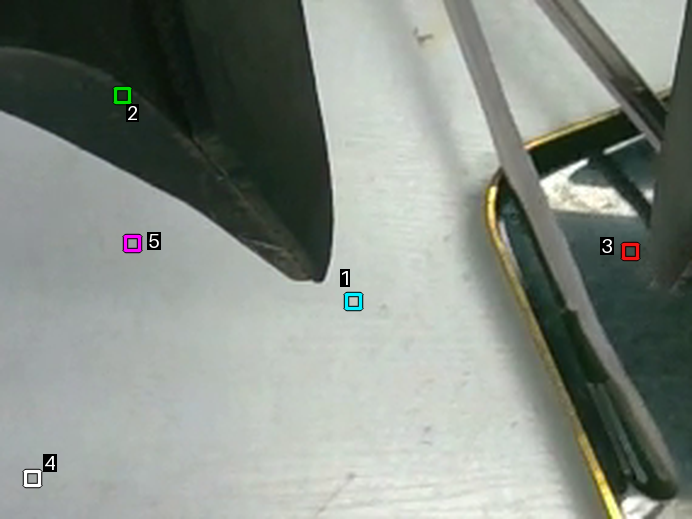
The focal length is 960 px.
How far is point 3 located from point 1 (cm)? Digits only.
12.1
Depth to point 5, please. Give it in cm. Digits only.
38.4
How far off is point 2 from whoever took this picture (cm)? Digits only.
8.0
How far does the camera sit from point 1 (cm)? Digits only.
38.9
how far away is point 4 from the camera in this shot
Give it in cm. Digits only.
36.3
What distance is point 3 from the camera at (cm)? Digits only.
40.3
